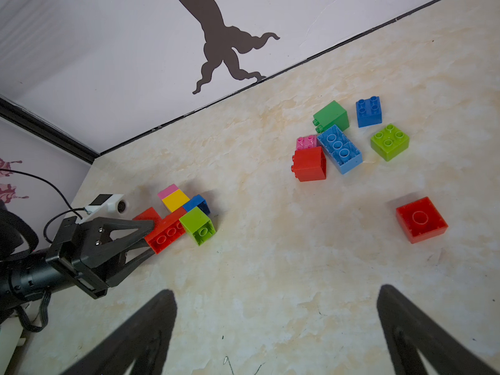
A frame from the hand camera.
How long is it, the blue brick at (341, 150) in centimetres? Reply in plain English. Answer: The length of the blue brick at (341, 150) is about 6.9 cm.
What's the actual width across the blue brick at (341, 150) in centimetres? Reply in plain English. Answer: For the blue brick at (341, 150), the width is 3.5 cm.
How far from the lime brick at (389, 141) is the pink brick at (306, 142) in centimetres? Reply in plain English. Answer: The straight-line distance between the pink brick at (306, 142) and the lime brick at (389, 141) is 11.2 cm.
